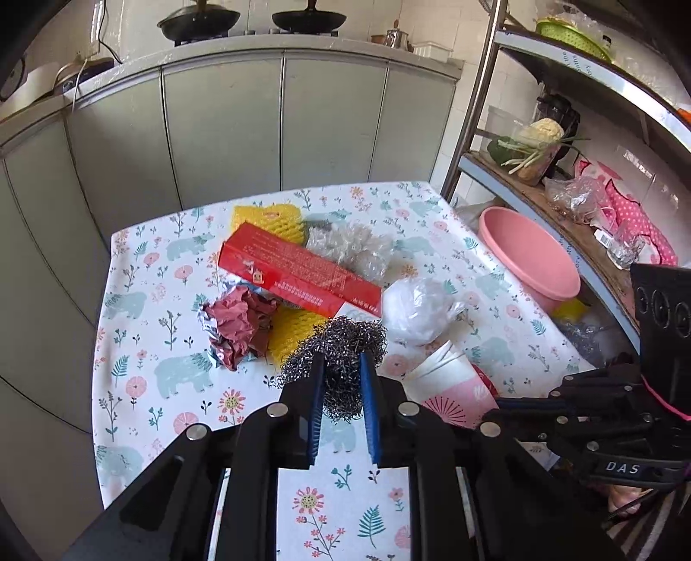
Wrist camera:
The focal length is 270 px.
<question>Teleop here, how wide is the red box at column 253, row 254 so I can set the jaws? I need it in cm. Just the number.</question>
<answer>4.5</answer>
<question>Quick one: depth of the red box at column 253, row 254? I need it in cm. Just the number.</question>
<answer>19.1</answer>
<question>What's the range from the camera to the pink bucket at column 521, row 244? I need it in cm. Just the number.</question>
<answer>46.4</answer>
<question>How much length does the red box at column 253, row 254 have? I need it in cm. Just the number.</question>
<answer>13.5</answer>
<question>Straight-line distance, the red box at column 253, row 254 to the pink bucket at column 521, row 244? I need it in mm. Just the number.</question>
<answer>526</answer>
